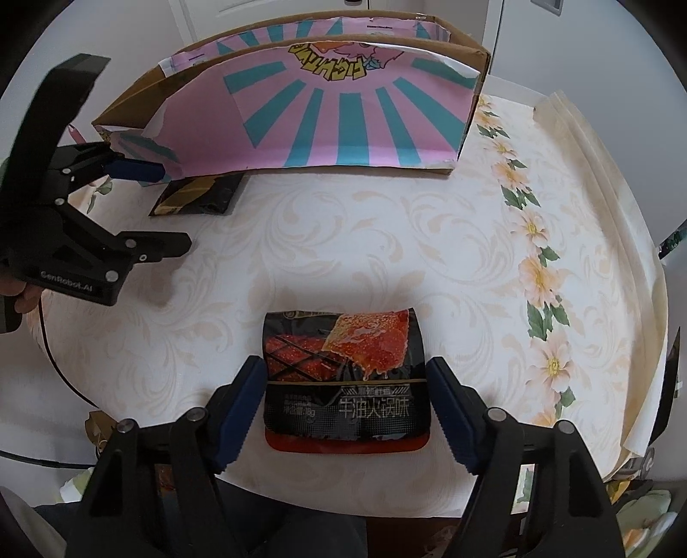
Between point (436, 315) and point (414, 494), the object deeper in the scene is point (436, 315).
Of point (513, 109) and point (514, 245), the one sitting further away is point (513, 109).
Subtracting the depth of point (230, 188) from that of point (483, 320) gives -4.0 cm.
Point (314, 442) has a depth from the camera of 10.2 cm.
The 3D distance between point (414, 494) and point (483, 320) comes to 9.8 cm.
